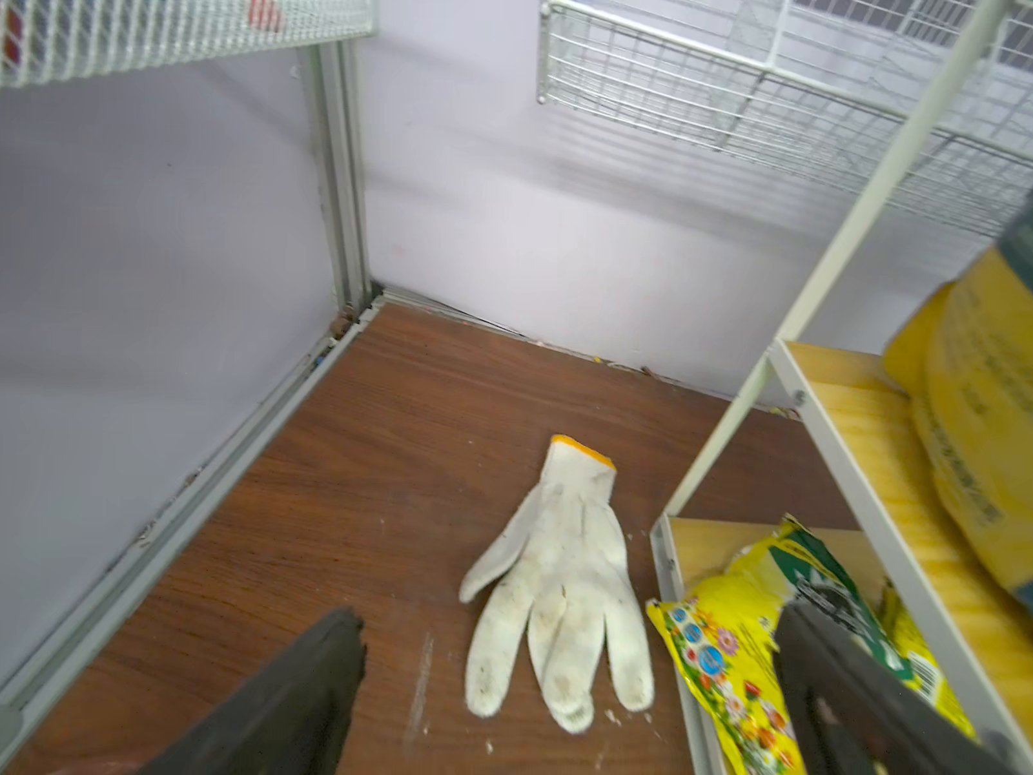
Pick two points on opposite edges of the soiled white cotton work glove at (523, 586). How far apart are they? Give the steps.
Physical size: about 12.5 cm
Edge pixels: (459, 590), (630, 581)
Size in pixels = sqrt((630 - 459)^2 + (590 - 581)^2) = 171 px
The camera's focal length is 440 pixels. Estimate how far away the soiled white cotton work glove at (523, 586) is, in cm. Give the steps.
Depth = focal length * physical size / size in pixels = 440 * 12.5 / 171 = 32.2 cm
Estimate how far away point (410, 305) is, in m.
0.529
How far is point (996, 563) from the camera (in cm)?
13.9
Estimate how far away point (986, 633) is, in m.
0.137
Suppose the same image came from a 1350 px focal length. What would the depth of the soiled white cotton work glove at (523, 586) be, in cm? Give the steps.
Depth = focal length * physical size / size in pixels = 1350 * 12.5 / 171 = 98.7 cm
